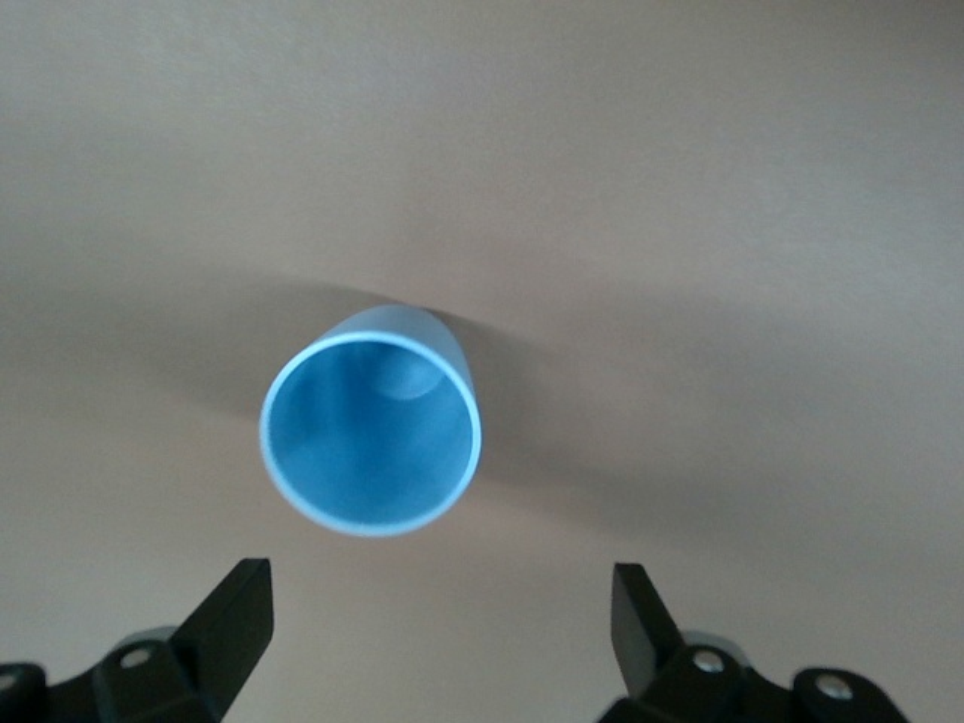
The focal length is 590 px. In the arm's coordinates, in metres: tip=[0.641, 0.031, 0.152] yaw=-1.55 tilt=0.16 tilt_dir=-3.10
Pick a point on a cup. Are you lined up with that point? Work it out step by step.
Cup: pixel (369, 417)
Going straight down, the gripper lands at: (455, 465)
Error right in the image ≈ -0.045 m
Error up in the image ≈ -0.002 m
Image right, in the arm's axes = (cos(yaw), sin(yaw)) = (cos(-1.55), sin(-1.55)) = (0.021, -1.000)
Image up, in the arm's axes = (-sin(yaw), cos(yaw)) = (1.000, 0.021)
Move = error right × image right + error up × image up = -0.045 × (0.021, -1.000) + (-0.002) × (1.000, 0.021) = (-0.003, 0.045) m
Target = tip + move = (0.641, 0.031) + (-0.003, 0.045) = (0.638, 0.076) m
Distance to move = √((-0.003)² + 0.045²) = 0.045 m
Lined up (within 0.02 m)? 0.045 ≥ 0.02, so no
